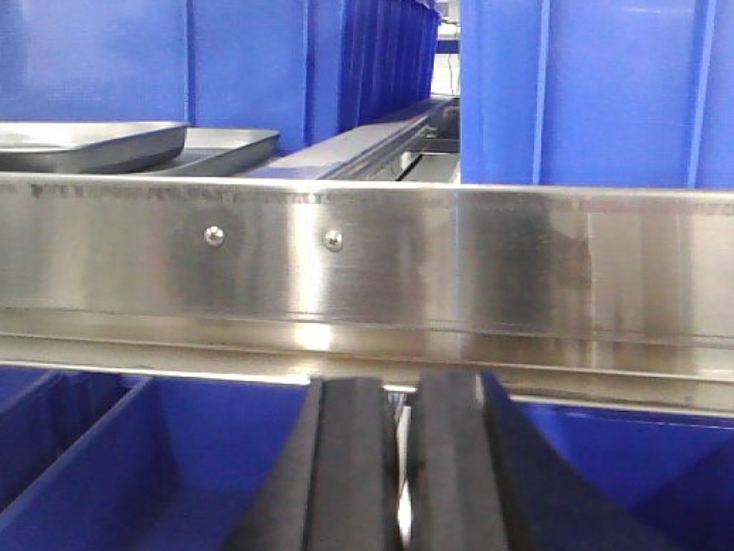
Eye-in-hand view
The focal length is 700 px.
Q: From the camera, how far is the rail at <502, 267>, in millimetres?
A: Approx. 293 mm
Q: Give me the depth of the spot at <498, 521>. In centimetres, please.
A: Approx. 8.0 cm
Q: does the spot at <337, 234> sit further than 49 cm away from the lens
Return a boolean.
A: False
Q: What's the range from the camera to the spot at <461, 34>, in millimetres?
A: Approx. 326 mm
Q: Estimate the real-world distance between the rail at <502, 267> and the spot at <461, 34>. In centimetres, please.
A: Approx. 11.6 cm
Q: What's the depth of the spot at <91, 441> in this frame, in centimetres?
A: Approx. 85.9 cm
